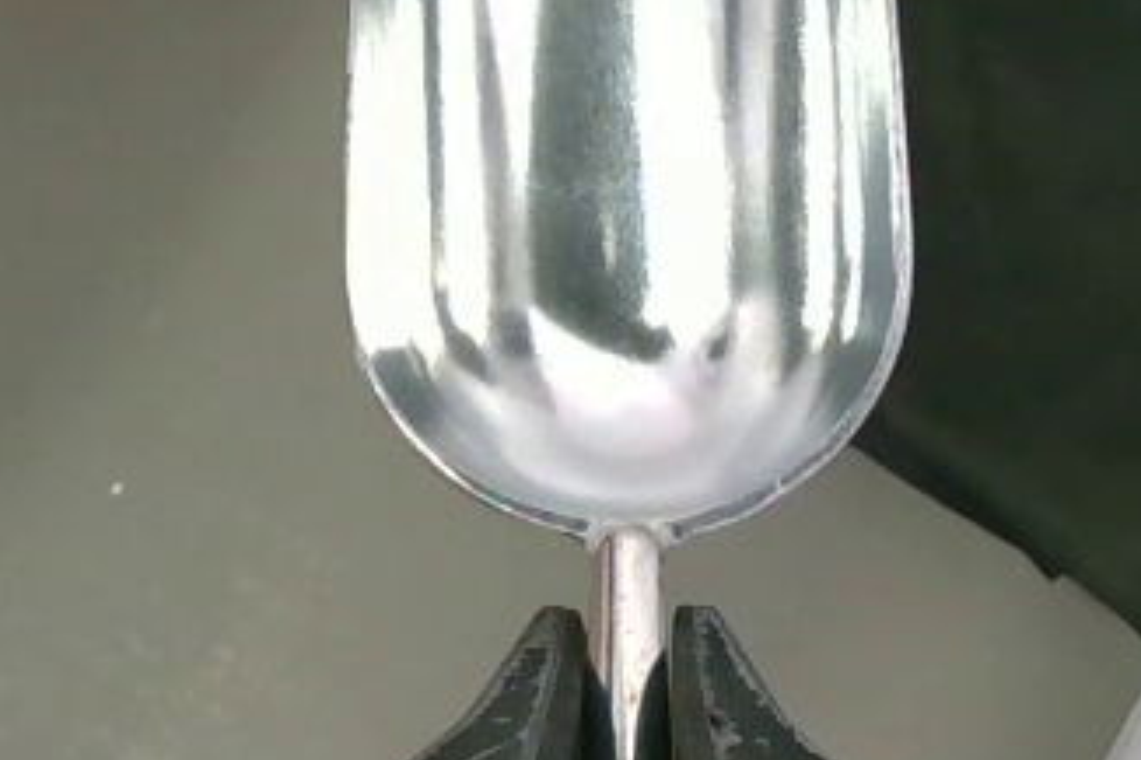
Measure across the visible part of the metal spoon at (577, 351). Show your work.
Actual span ≈ 5.2 cm
Endpoints: (358, 351), (894, 351)
Apparent span = 894 - 358 = 536 px
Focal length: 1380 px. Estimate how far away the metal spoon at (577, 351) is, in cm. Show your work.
Distance = focal length · actual span / apparent span = 1380 · 5.2 / 536 = 13.4 cm
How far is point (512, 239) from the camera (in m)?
0.13
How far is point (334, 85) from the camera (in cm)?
39.2
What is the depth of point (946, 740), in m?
0.49
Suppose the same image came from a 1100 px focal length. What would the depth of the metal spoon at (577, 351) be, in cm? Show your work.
Distance = focal length · actual span / apparent span = 1100 · 5.2 / 536 = 10.7 cm
